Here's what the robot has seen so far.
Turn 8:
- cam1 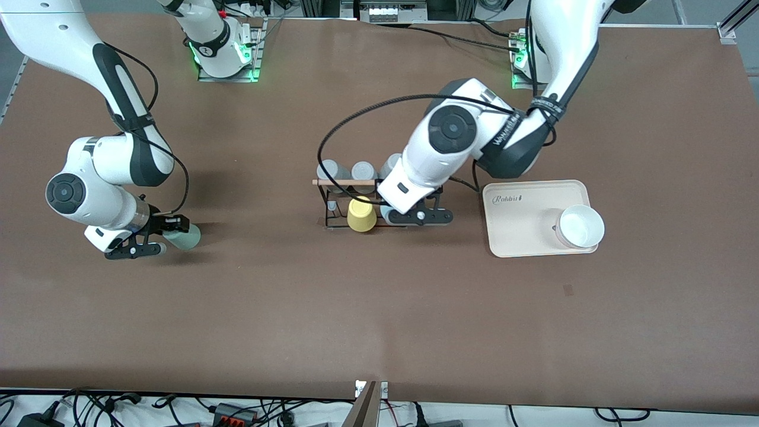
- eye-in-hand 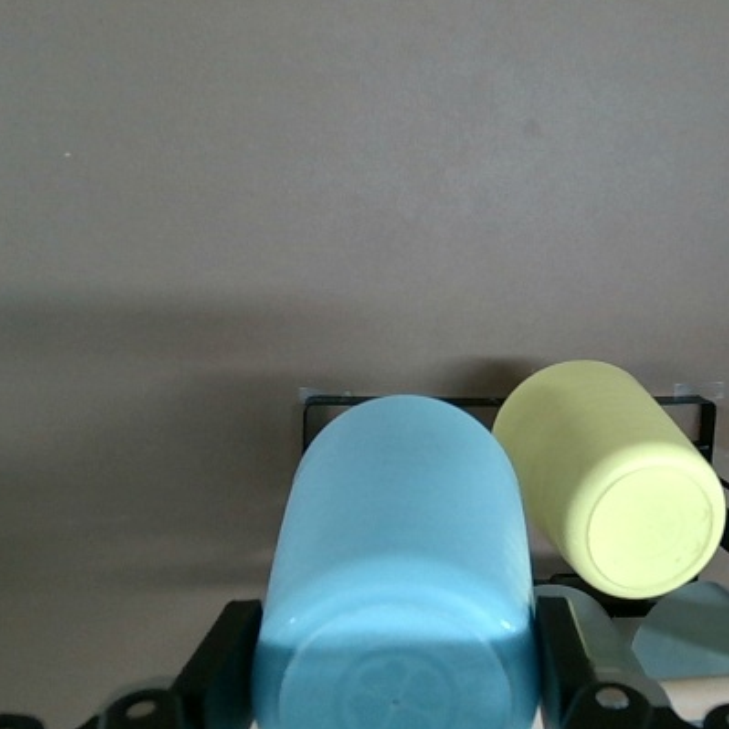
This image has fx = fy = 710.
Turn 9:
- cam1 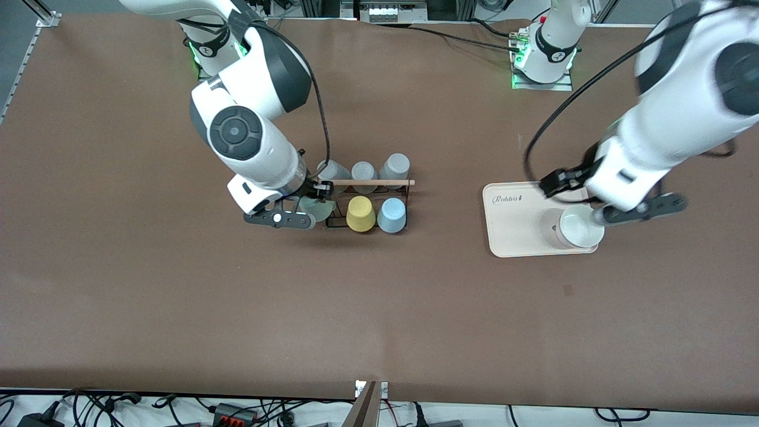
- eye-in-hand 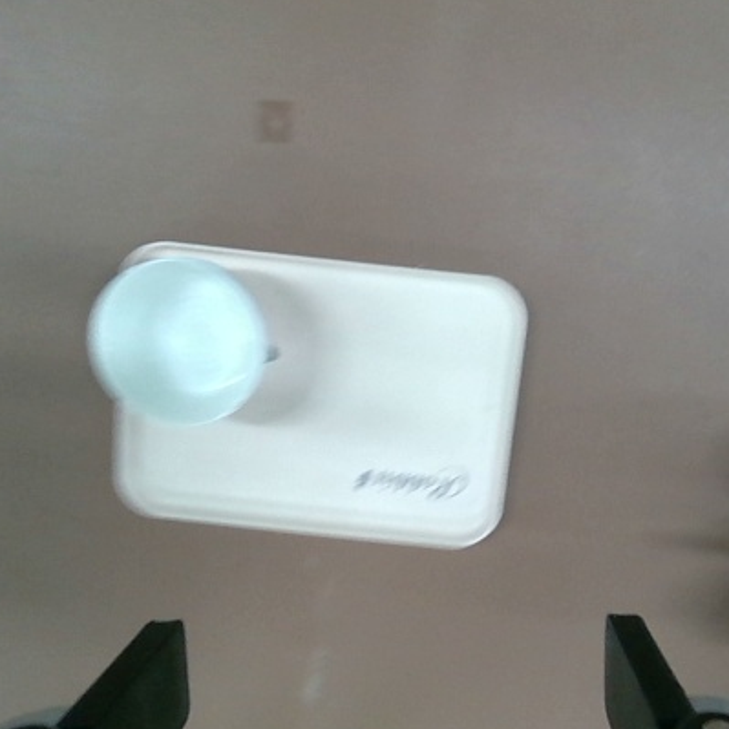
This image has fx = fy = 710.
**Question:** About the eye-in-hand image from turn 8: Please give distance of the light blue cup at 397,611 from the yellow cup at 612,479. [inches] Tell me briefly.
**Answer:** roughly 5 inches

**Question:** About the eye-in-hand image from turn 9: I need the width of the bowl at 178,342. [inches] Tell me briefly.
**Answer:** Approximately 5 inches.

